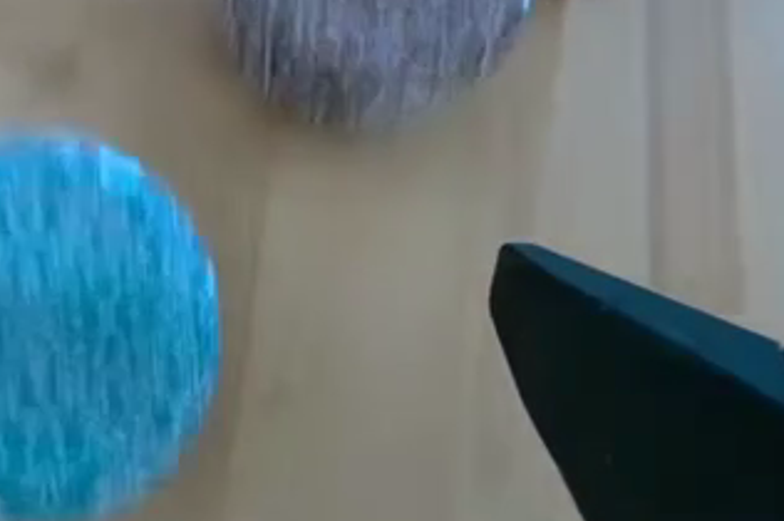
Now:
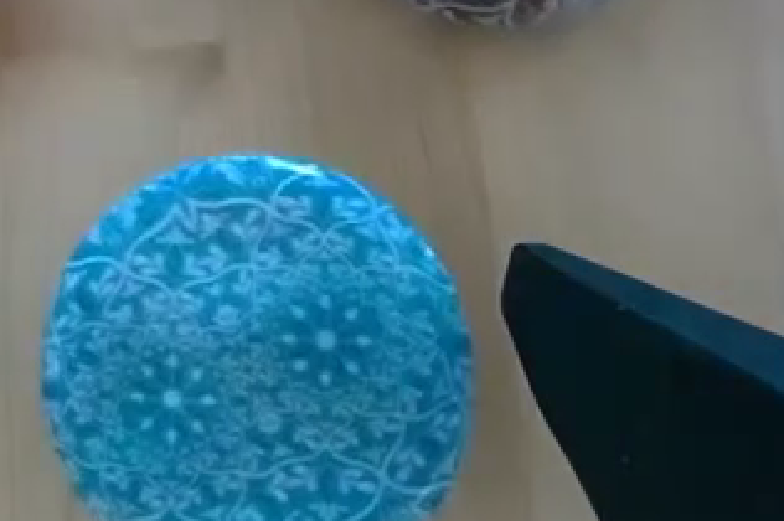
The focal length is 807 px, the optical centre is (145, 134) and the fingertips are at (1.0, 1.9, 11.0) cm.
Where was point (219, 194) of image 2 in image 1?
[57, 174]
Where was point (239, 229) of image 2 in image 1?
[63, 207]
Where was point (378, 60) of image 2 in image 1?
[207, 117]
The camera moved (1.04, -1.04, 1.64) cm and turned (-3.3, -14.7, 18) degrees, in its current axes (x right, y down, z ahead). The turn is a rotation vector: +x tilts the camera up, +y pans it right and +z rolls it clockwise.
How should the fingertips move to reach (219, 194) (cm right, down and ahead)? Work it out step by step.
In image 1: (57, 174)
Lens distortion: small
With the camera's turn undone = (57, 174) rotated by (3.3, 14.7, -18) degrees = (271, 121)
Shift in y = 121 - 194 = -73 px
Pixels from centre = 121 - 134 = -13 px
Depth = (focal length * move down - pixels from centre * move ahead) / shift = (807 * (-1.04) - (-13) * 1.64) / (-73) = (-839.28 - (-21.32)) / (-73) = -817.96 / (-73) = 11.2 cm
Right of the camera = (x - centre x) * depth / focal length = (219 - 145) * 11.2 / 807 = 1.0 cm
Down from the camera = (y - centre y) * depth / focal length = (194 - 134) * 11.2 / 807 = 0.8 cm
Offset = (right, down, depth) - fingertips = (1.0, 0.8, 11.2) - (1.0, 1.9, 11.0) = (0.0, -1.1, 0.2) cm
Between the fingers? maybe
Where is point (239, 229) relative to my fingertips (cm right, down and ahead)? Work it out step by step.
In image 1: (63, 207)
Lens distortion: small
With the camera's turn undone = (63, 207) rotated by (3.3, 14.7, -18) degrees = (287, 151)
Shift in y = 151 - 229 = -78 px
Pixels from centre = 151 - 134 = 17 px
Depth = (focal length * move down - pixels from centre * move ahead) / shift = (807 * (-1.04) - 17 * 1.64) / (-78) = (-839.28 - 27.88) / (-78) = -867.16 / (-78) = 11.1 cm
Right of the camera = (x - centre x) * depth / focal length = (239 - 145) * 11.1 / 807 = 1.3 cm
Down from the camera = (y - centre y) * depth / focal length = (229 - 134) * 11.1 / 807 = 1.3 cm
Offset = (right, down, depth) - fingertips = (1.3, 1.3, 11.1) - (1.0, 1.9, 11.0) = (0.3, -0.6, 0.1) cm
Between the fingers? yes
